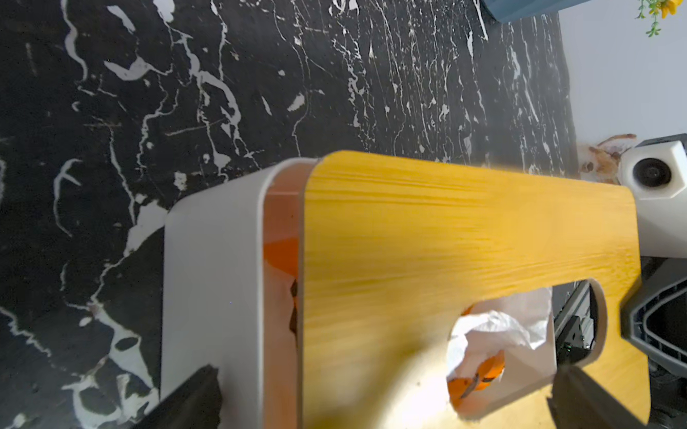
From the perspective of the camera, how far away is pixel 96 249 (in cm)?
14.8

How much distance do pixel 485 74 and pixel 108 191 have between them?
360 mm

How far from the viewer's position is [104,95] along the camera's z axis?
0.489 ft

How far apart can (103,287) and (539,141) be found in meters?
0.511

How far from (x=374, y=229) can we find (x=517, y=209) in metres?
0.070

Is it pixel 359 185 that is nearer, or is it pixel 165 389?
pixel 359 185

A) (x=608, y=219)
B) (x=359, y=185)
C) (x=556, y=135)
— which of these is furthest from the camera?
(x=556, y=135)

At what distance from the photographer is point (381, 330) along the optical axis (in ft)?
0.314

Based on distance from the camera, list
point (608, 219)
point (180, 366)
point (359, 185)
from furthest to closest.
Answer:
point (608, 219), point (180, 366), point (359, 185)

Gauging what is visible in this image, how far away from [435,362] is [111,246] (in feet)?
0.427

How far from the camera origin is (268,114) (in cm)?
19.3

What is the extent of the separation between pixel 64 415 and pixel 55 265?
5.0 centimetres

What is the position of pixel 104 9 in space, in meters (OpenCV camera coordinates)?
(-0.095, -0.078, 0.149)

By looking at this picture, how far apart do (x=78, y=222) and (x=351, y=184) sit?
0.112m

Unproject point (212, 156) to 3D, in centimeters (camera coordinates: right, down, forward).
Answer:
(-6.1, -2.7, 17.5)

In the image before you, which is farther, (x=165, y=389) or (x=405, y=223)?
(x=165, y=389)

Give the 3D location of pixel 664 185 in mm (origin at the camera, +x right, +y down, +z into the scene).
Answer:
(229, -19, 214)

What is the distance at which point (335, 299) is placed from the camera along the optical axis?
89mm

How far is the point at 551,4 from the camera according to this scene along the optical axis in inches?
12.96

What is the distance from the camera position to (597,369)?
16.7 cm

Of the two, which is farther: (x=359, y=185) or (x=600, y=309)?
(x=600, y=309)

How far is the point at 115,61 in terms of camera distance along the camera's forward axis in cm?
15.1

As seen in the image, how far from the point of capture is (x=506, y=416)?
0.416ft
